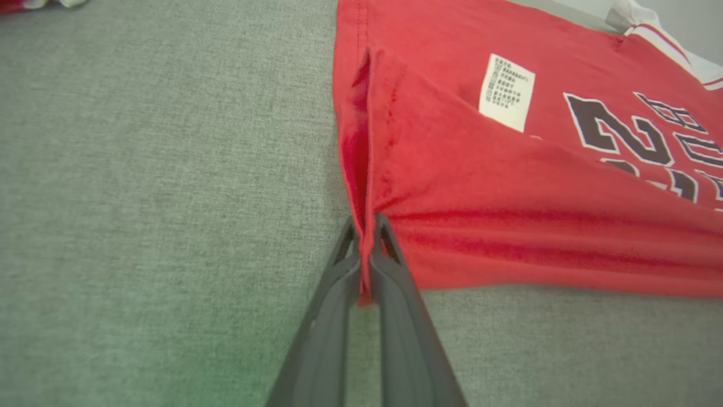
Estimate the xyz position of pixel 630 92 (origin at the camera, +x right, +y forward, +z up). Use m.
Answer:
(0.205, 0.196, 0.094)

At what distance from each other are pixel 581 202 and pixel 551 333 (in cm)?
6.3

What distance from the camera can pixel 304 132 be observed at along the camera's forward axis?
4.73 inches

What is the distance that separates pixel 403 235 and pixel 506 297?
2.04 inches

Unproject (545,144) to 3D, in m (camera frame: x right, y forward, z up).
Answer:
(0.091, 0.132, 0.035)

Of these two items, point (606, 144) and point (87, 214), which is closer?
point (87, 214)

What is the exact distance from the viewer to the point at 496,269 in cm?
11.2

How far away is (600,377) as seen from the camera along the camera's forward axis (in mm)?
109

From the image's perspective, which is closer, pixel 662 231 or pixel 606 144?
pixel 662 231

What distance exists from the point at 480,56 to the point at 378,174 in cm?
12.4

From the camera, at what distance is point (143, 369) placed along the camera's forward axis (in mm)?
78

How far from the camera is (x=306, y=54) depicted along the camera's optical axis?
5.53 inches

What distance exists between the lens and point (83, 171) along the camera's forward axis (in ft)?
0.31

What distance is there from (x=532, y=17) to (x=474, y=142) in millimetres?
187

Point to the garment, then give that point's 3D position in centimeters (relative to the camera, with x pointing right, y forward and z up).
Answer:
(508, 186), at (6.6, 12.1, 1.3)

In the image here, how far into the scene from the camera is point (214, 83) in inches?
4.78

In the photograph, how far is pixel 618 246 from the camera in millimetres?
127

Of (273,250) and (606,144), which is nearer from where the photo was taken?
(273,250)
